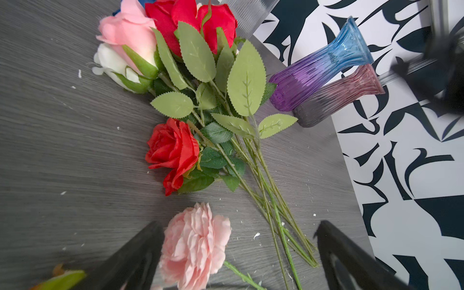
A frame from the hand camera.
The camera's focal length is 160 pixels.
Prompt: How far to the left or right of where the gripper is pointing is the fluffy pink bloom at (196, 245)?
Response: 3.7 cm to the left

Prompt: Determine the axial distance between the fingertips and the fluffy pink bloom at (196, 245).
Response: Around 3.1 cm

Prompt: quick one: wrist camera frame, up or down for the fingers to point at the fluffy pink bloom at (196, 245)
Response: Down

